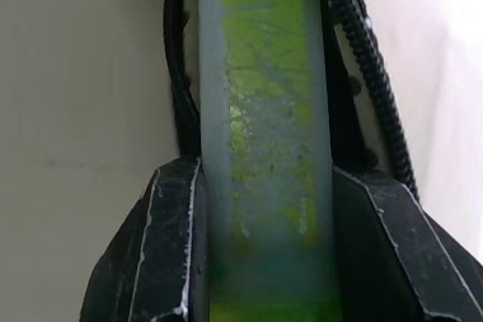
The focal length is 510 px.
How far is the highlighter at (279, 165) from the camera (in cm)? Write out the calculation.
Physical size ≈ 2.2 cm
Edges: (203, 168), (330, 163)
Size in the image = √((330 − 203)² + (168 − 163)²) = 127 px
Depth = focal length × physical size ÷ size in the image = 510 × 2.2 ÷ 127 = 8.8 cm
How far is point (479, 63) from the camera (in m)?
0.26
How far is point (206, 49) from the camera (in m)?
0.09
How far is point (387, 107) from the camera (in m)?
0.10
